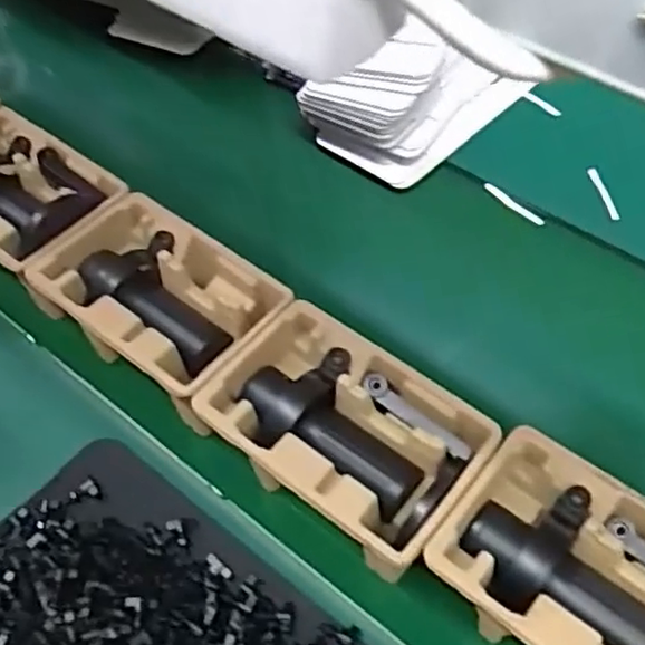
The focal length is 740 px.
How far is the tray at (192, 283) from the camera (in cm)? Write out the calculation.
Opposite edges: (24, 273), (291, 298)
Real span ≈ 26.1 cm
Span in pixels = √((291 − 24)² + (298 − 273)²) = 268 px
Depth = focal length × real span ÷ span in pixels = 740 × 26.1 ÷ 268 = 72.1 cm
